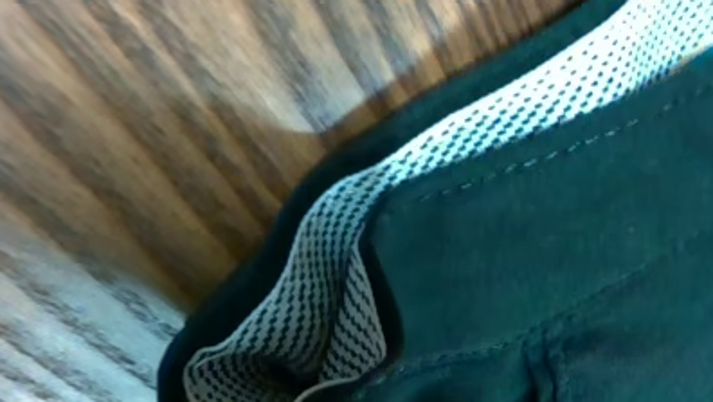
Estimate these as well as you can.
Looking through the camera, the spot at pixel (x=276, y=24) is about 6.6 cm away.
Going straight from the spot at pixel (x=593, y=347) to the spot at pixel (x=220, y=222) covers 9.0 cm.
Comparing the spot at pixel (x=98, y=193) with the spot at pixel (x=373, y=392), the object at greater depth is the spot at pixel (x=373, y=392).
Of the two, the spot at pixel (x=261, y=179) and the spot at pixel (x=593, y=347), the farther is the spot at pixel (x=593, y=347).
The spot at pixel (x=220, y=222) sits 7.7 cm from the camera.
